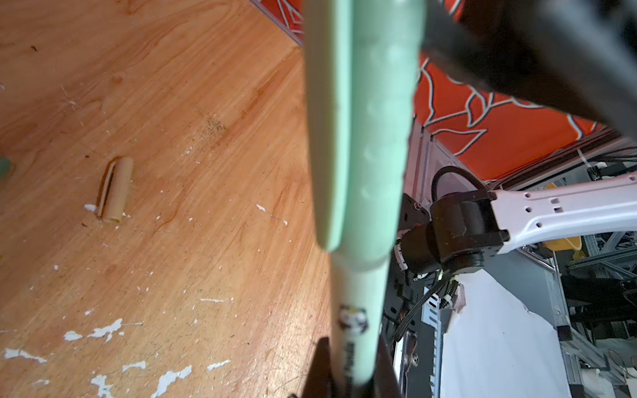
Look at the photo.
[request] Estimate the distance between the camera and the point at [56, 234].
[a] 16.8 cm
[b] 25.1 cm
[reply] [b]
[request] Say the depth of the point at [408, 282].
[a] 41.8 cm
[b] 88.7 cm
[reply] [a]
[request] Please determine how far apart the point at [190, 397] and the point at [68, 210] are.
[a] 52.1 cm
[b] 30.0 cm
[c] 17.3 cm
[d] 10.0 cm
[reply] [c]
[request] distance between the point at [594, 160] and the point at [180, 265]?
[a] 73.8 cm
[b] 38.5 cm
[reply] [a]
